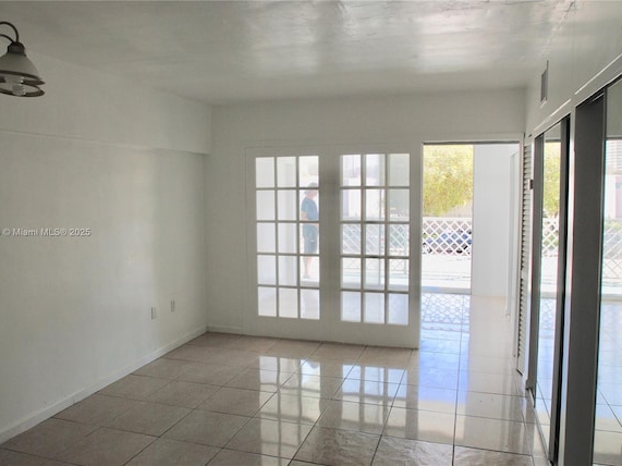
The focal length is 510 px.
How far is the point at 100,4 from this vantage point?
2.52 metres

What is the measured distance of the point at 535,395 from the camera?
3.73m

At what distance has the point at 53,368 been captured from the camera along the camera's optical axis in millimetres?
3584

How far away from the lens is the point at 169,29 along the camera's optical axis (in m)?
2.91

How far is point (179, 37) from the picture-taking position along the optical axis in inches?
120

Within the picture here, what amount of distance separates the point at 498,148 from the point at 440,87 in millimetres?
3433

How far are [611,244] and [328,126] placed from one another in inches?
137

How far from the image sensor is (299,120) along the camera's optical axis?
519 cm

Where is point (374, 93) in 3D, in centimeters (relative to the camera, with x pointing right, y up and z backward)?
(60, 133, -481)

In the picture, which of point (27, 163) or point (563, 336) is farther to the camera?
point (27, 163)

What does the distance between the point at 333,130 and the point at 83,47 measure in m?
2.54

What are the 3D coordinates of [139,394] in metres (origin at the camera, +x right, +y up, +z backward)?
(-1.35, -1.27, -3.94)

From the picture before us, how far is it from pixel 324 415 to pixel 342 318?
5.77 ft

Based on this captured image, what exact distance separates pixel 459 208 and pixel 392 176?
929cm

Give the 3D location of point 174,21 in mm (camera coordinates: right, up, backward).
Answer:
(-752, 1168, -2771)

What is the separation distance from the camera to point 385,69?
3909 millimetres

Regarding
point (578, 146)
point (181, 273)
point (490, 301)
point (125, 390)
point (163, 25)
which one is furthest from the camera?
point (490, 301)

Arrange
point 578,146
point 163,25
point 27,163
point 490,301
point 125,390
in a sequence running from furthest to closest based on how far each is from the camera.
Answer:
1. point 490,301
2. point 125,390
3. point 27,163
4. point 163,25
5. point 578,146

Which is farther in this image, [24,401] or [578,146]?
[24,401]

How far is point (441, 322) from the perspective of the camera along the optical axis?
610cm

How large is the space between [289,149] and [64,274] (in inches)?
99.9

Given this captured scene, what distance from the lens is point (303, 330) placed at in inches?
213

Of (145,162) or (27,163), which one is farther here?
(145,162)
